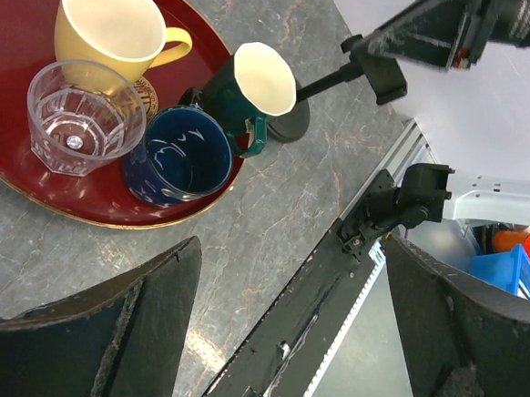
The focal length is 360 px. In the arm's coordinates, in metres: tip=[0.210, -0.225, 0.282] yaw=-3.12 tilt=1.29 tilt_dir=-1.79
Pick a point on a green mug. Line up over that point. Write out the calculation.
Green mug: pixel (251, 91)
Where the gripper would land: (122, 284)
Offset right in the image ≈ 0.073 m
Offset up in the image ≈ 0.192 m
Image right, in the arm's axes = (cos(yaw), sin(yaw)) = (cos(-3.12), sin(-3.12)) = (-1.000, -0.022)
Image up, in the arm's axes = (-sin(yaw), cos(yaw)) = (0.022, -1.000)
Move = offset right × image right + offset up × image up = 0.073 × (-1.000, -0.022) + 0.192 × (0.022, -1.000) = (-0.069, -0.194) m
Goal = tip + move = (0.210, -0.225) + (-0.069, -0.194) = (0.141, -0.419) m
Length of the move = √((-0.069)² + (-0.194)²) = 0.206 m
Lined up already (within 0.02 m)? 0.206 ≥ 0.02, so no
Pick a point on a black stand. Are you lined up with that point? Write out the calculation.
Black stand: pixel (385, 77)
Where the gripper would land: (122, 284)
Offset right in the image ≈ 0.191 m
Offset up in the image ≈ 0.215 m
Image right, in the arm's axes = (cos(yaw), sin(yaw)) = (cos(-3.12), sin(-3.12)) = (-1.000, -0.022)
Image up, in the arm's axes = (-sin(yaw), cos(yaw)) = (0.022, -1.000)
Move = offset right × image right + offset up × image up = 0.191 × (-1.000, -0.022) + 0.215 × (0.022, -1.000) = (-0.186, -0.219) m
Goal = tip + move = (0.210, -0.225) + (-0.186, -0.219) = (0.024, -0.444) m
Length of the move = √((-0.186)² + (-0.219)²) = 0.287 m
Lined up (within 0.02 m)? 0.287 ≥ 0.02, so no
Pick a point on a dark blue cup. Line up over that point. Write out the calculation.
Dark blue cup: pixel (180, 161)
Where the gripper would land: (122, 284)
Offset right in the image ≈ 0.041 m
Offset up in the image ≈ 0.138 m
Image right, in the arm's axes = (cos(yaw), sin(yaw)) = (cos(-3.12), sin(-3.12)) = (-1.000, -0.022)
Image up, in the arm's axes = (-sin(yaw), cos(yaw)) = (0.022, -1.000)
Move = offset right × image right + offset up × image up = 0.041 × (-1.000, -0.022) + 0.138 × (0.022, -1.000) = (-0.038, -0.139) m
Goal = tip + move = (0.210, -0.225) + (-0.038, -0.139) = (0.172, -0.364) m
Length of the move = √((-0.038)² + (-0.139)²) = 0.144 m
Lined up already (within 0.02 m)? 0.144 ≥ 0.02, so no
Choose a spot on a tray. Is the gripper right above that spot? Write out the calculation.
Tray: pixel (97, 199)
Where the gripper would land: (122, 284)
Offset right in the image ≈ -0.035 m
Offset up in the image ≈ 0.079 m
Image right, in the arm's axes = (cos(yaw), sin(yaw)) = (cos(-3.12), sin(-3.12)) = (-1.000, -0.022)
Image up, in the arm's axes = (-sin(yaw), cos(yaw)) = (0.022, -1.000)
Move = offset right × image right + offset up × image up = -0.035 × (-1.000, -0.022) + 0.079 × (0.022, -1.000) = (0.037, -0.078) m
Goal = tip + move = (0.210, -0.225) + (0.037, -0.078) = (0.247, -0.303) m
Length of the move = √(0.037² + (-0.078)²) = 0.086 m
Lined up (within 0.02 m)? 0.086 ≥ 0.02, so no
